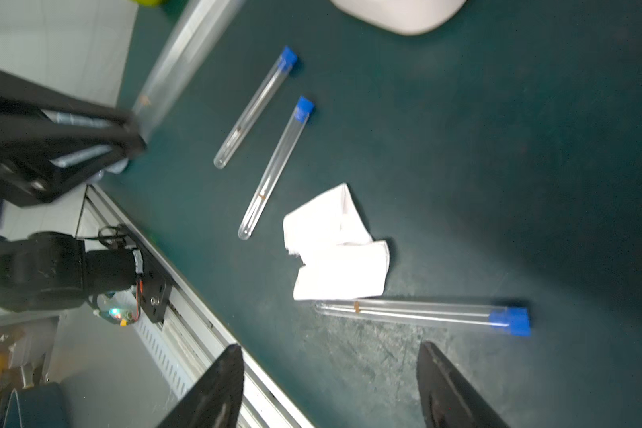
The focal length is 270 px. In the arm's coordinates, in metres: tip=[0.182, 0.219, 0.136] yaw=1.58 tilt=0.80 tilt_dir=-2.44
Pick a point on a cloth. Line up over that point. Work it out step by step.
Cloth: pixel (340, 260)
Going straight down, the gripper lands at: (423, 298)
Gap right in the picture ≈ -0.071 m
Gap up in the picture ≈ 0.024 m
Picture right, in the arm's axes = (cos(yaw), sin(yaw)) = (cos(1.58), sin(1.58)) = (-0.009, 1.000)
Picture up, in the arm's axes = (-sin(yaw), cos(yaw)) = (-1.000, -0.009)
Move = gap right × picture right + gap up × picture up = -0.071 × (-0.009, 1.000) + 0.024 × (-1.000, -0.009) = (-0.023, -0.071) m
Goal = tip + move = (0.182, 0.219) + (-0.023, -0.071) = (0.159, 0.148) m
Distance to move = √((-0.023)² + (-0.071)²) = 0.075 m
Lined up already (within 0.02 m)? 0.075 ≥ 0.02, so no
